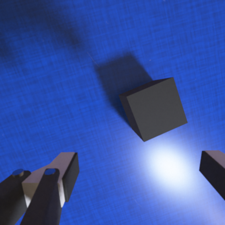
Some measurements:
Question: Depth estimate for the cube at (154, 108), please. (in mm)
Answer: About 152 mm.

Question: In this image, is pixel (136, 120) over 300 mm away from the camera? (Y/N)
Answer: N.

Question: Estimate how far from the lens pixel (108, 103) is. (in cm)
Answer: About 19.9 cm.

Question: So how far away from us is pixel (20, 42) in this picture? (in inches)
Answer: About 6.9 in.

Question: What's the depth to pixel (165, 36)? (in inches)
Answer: About 7.6 in.

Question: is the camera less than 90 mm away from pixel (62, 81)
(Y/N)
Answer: N.

